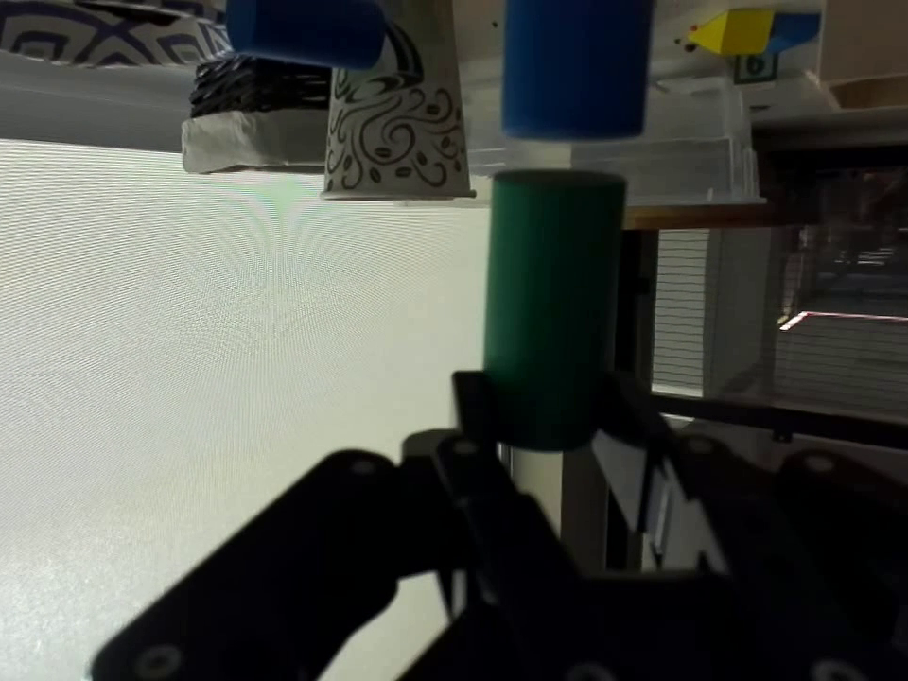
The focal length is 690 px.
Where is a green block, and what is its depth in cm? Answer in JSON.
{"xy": [554, 294], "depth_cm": 14.3}
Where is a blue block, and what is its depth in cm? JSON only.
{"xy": [575, 71], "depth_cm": 13.3}
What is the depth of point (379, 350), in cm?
97.2
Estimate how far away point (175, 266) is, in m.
0.716
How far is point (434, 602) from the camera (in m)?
1.091
